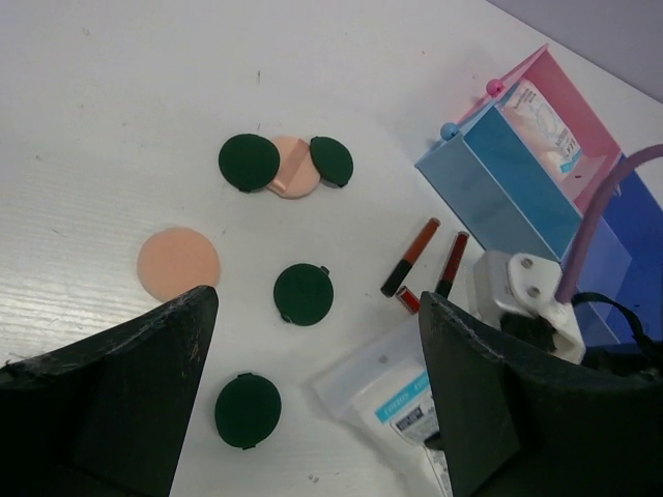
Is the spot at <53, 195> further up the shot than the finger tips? Yes.
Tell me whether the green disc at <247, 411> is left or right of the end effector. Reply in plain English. To center on the green disc at <247, 411>, the arm must translate left.
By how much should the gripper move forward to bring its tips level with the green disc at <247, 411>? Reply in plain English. Ignoring sideways offset, the green disc at <247, 411> is ahead of the fingertips along the gripper's axis by 0.020 m.
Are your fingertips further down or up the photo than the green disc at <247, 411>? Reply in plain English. In the photo, the fingertips appear further up.
